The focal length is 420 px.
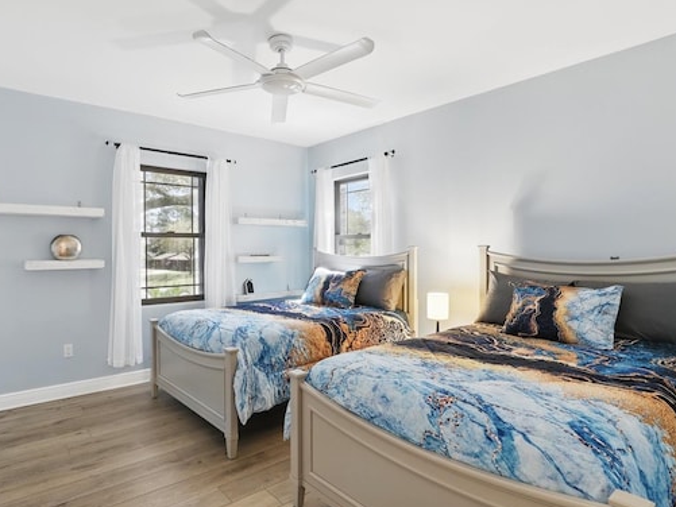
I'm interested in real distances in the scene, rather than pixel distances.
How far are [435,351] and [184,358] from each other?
76.3 inches

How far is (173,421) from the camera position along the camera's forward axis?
3.18 metres

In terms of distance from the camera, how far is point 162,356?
3546mm

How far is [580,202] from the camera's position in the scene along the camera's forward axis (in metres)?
3.22

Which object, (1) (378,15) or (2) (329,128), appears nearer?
(1) (378,15)

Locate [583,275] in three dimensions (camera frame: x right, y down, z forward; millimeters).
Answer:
(1679, 153, 3033)

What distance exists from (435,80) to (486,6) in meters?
1.03

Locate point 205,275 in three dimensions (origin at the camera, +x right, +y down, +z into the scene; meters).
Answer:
(-1.44, 0.24, 4.45)

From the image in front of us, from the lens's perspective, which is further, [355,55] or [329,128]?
[329,128]

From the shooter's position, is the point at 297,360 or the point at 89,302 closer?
the point at 297,360

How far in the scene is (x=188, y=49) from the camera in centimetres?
277

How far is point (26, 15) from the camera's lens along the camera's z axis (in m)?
2.31

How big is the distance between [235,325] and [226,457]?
0.86 m

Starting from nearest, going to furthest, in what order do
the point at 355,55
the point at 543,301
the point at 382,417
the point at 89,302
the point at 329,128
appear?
the point at 382,417 → the point at 355,55 → the point at 543,301 → the point at 89,302 → the point at 329,128

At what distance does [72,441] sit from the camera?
110 inches

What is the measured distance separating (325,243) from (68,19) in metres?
3.34

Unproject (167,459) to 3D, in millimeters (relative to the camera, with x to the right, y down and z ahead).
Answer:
(-1088, 1311, 2612)

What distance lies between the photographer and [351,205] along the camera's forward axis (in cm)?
511

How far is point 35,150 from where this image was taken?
3.46 metres

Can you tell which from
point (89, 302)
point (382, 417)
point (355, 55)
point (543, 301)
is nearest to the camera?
point (382, 417)

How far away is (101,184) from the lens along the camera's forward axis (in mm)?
3824

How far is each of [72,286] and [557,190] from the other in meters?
4.18

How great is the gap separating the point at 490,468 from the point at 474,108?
10.5 ft
